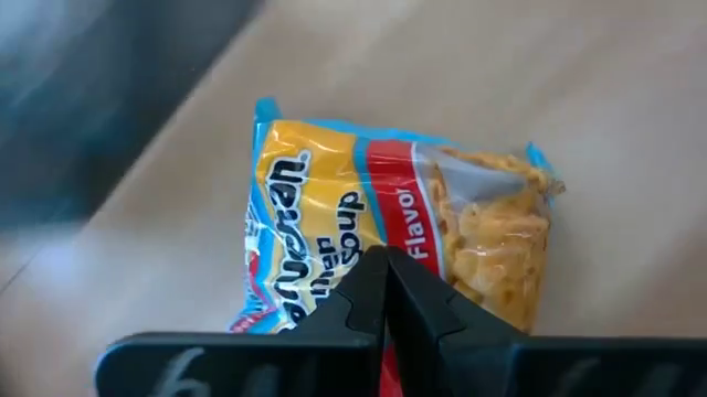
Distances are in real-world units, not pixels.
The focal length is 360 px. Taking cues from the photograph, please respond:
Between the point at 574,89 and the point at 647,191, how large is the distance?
4.4 cm

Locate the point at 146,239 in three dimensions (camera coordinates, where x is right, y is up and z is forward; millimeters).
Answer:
(-100, -18, 169)

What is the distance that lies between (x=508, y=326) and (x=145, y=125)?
180 mm

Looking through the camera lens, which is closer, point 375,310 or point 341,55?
point 375,310

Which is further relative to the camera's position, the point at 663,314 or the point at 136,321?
the point at 136,321

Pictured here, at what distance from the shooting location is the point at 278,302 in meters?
0.116

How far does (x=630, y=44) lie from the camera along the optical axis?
0.425 feet

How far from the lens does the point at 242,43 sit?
16.4cm

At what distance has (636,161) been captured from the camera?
0.127 m

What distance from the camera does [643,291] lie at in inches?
4.88

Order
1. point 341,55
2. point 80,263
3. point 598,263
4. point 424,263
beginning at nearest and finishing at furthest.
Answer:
point 424,263, point 598,263, point 341,55, point 80,263

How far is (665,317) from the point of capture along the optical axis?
12.2 centimetres

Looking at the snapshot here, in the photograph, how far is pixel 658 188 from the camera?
0.125 m

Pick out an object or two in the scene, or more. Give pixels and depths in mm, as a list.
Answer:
- Maruchan packet (386, 238): 108 mm

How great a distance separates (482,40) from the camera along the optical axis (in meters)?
0.141

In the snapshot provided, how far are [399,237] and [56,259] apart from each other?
0.181 meters

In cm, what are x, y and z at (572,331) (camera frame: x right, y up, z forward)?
(7.8, -4.7, 12.8)
